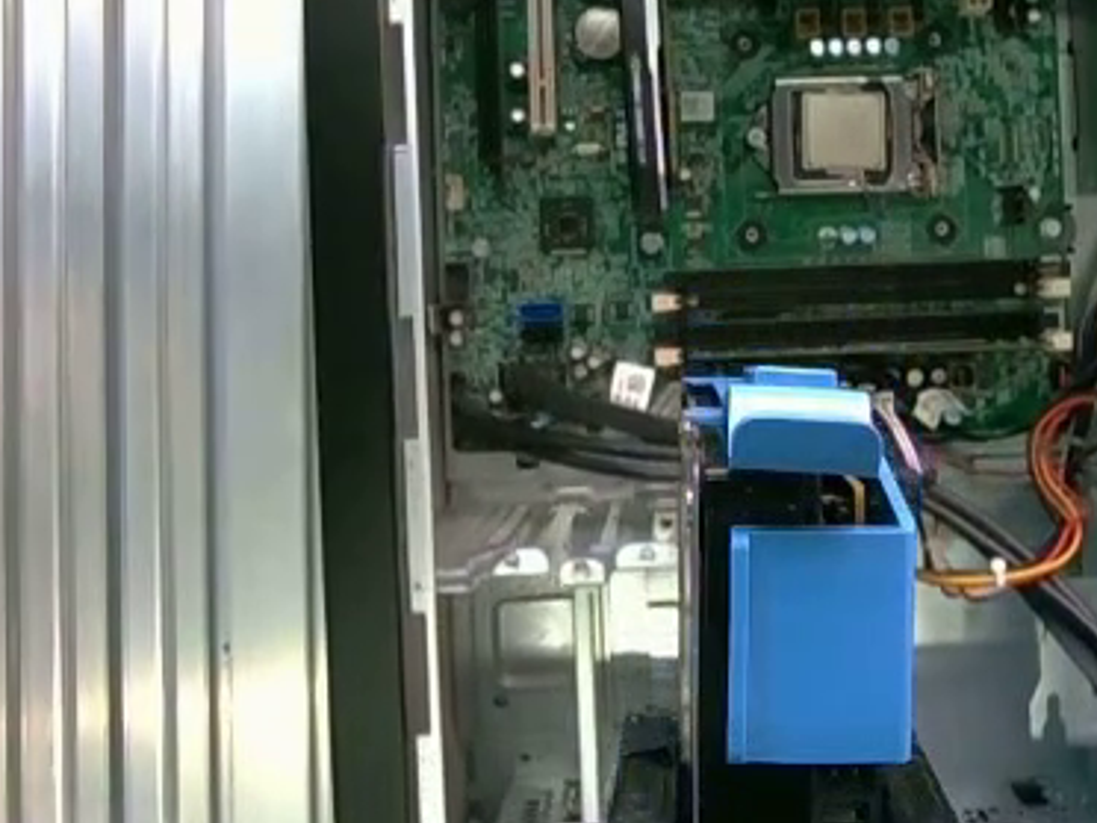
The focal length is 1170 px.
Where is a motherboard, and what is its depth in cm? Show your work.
Location: (753, 116)
Edges: (437, 122), (1063, 122)
Apparent size = 1063 - 437 = 626 px
Actual size ≈ 24.5 cm
Depth = focal length · actual size / apparent size = 1170 · 24.5 / 626 = 45.8 cm
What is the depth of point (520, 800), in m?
0.443
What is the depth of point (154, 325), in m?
0.462
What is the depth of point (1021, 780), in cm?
47.0
